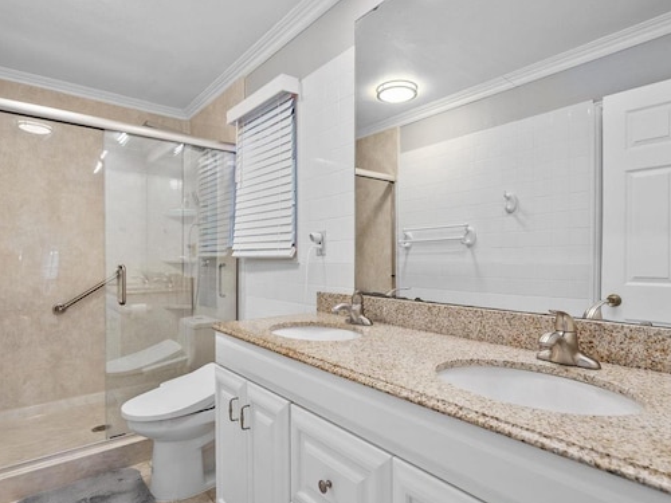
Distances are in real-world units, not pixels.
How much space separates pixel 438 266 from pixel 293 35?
1.59m

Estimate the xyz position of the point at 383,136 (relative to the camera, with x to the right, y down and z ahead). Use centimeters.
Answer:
(20, -49, 170)

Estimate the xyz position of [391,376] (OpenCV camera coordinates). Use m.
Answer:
(0.13, 0.28, 0.90)

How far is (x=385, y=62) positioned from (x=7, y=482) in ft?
8.54

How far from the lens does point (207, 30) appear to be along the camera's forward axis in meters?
2.39

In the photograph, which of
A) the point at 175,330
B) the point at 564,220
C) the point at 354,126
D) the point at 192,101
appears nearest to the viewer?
the point at 564,220

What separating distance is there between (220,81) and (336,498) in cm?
287

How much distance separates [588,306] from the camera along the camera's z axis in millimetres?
1069

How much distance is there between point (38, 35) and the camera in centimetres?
245

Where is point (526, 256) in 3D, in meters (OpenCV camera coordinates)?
(0.59, 0.02, 1.22)

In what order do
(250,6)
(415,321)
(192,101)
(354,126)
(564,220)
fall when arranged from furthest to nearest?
1. (192,101)
2. (250,6)
3. (354,126)
4. (415,321)
5. (564,220)

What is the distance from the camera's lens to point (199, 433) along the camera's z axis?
6.47 feet

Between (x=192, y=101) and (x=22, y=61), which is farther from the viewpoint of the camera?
(x=192, y=101)

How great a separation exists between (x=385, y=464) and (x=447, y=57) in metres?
1.36

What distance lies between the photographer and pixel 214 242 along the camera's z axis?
2784mm

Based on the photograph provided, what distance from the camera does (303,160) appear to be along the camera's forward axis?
2.13m

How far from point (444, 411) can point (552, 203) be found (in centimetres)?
76

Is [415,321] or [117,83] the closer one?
[415,321]

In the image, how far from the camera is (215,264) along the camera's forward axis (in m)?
2.78

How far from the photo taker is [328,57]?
6.55 ft

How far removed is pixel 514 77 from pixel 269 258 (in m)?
1.57

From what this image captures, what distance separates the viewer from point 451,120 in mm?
1469

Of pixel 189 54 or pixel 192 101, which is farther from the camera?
pixel 192 101
